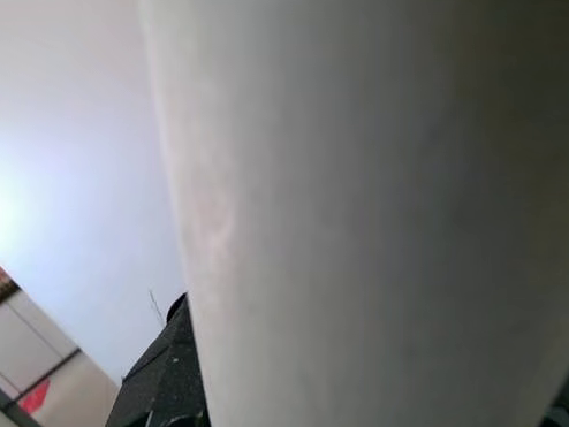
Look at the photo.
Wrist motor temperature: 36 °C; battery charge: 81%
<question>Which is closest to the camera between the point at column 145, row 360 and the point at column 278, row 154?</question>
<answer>The point at column 278, row 154 is nearer the lens.</answer>
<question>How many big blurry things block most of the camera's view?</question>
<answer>Just one big blurry thing blocks most of the view.</answer>
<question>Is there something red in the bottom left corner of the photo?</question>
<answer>Yes, a small red patch.</answer>
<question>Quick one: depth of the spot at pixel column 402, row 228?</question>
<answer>Somewhere near 45 mm.</answer>
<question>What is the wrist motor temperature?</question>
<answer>36 °C</answer>
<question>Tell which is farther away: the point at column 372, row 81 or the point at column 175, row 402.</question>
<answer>The point at column 175, row 402 is deeper.</answer>
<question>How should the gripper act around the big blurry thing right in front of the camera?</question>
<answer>Back away slowly and get a clearer view before touching it, as it may be delicate or part of a person.</answer>
